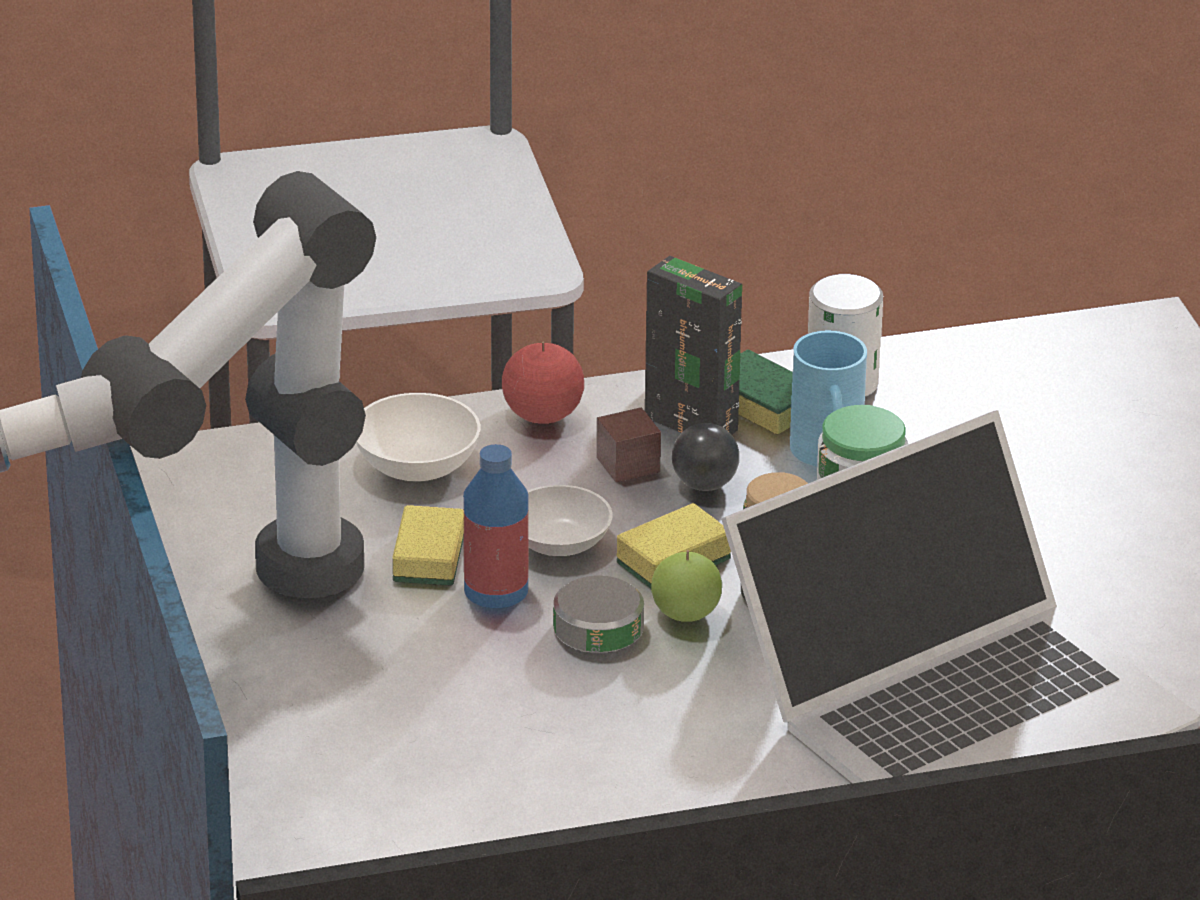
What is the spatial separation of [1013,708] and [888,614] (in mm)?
146

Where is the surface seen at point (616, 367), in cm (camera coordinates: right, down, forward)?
(2.3, -11.3, 659.2)

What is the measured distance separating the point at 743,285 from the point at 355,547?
2.28m

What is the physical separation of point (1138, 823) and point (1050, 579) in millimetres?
413

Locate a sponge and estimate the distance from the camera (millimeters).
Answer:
(428,545), 4573 millimeters

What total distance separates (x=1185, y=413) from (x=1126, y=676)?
47.5 cm

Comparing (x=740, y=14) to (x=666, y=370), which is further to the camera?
(x=740, y=14)

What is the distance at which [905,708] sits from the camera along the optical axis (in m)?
4.39

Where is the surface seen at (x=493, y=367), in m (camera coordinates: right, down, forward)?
(-0.142, -0.110, 6.403)

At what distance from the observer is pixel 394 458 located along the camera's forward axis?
15.557 feet

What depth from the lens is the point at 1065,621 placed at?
4.51m

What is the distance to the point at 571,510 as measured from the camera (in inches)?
183.27

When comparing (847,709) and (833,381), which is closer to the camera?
(847,709)

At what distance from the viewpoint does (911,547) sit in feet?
14.60

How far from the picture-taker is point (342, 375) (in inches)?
258.63

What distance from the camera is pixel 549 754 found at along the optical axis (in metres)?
4.35

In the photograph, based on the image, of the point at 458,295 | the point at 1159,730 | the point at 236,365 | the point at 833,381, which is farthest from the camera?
the point at 236,365

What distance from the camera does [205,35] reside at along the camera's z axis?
6.03 metres

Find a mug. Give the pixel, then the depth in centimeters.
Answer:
[823, 385], 469.1 centimeters
